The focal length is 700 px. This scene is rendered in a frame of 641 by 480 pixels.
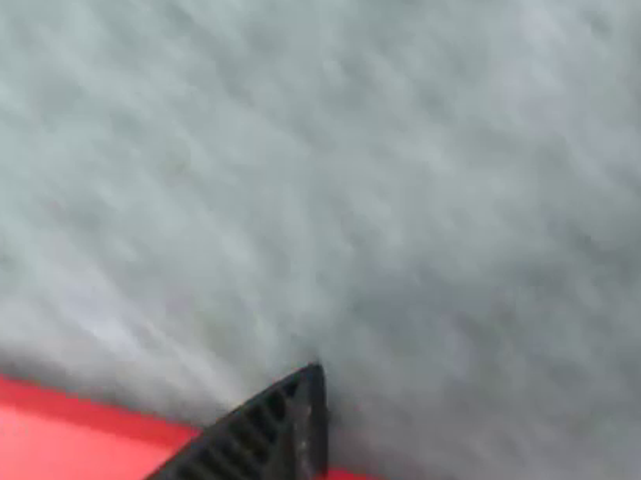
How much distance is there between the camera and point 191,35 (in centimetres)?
10.5

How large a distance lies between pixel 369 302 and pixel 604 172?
0.042m

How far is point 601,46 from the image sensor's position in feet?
0.343

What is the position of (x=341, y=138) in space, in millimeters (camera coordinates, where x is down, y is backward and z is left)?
(-15, -108, -3)

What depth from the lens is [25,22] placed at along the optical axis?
10.5 cm

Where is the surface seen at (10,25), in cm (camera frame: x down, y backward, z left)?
(-3.0, -10.5, 4.3)

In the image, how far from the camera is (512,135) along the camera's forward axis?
10.7 cm

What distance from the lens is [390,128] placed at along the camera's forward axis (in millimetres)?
108

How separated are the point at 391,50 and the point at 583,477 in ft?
0.264

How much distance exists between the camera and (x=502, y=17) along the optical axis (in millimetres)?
104

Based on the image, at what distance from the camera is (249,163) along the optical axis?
0.109 meters

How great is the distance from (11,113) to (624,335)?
4.00 inches

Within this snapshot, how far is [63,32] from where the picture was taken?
0.346ft

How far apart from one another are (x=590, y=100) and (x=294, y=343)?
0.197 feet

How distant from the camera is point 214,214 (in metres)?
0.111

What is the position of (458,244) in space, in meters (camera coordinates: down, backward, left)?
(0.001, -0.111, -0.022)

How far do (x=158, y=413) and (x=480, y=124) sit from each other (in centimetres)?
7.0
